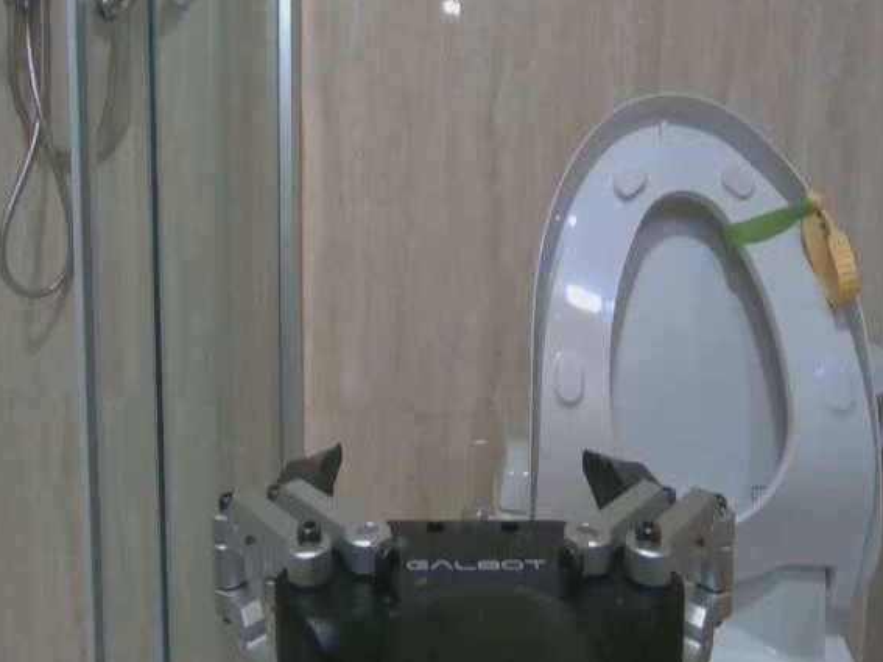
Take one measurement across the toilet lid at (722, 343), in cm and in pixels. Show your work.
Actual size ≈ 37.1 cm
Opposite edges: (534, 343), (865, 343)
Apparent size = 865 - 534 = 331 px
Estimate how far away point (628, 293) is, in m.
0.65
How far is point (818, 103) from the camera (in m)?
0.89
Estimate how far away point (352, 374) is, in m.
0.94
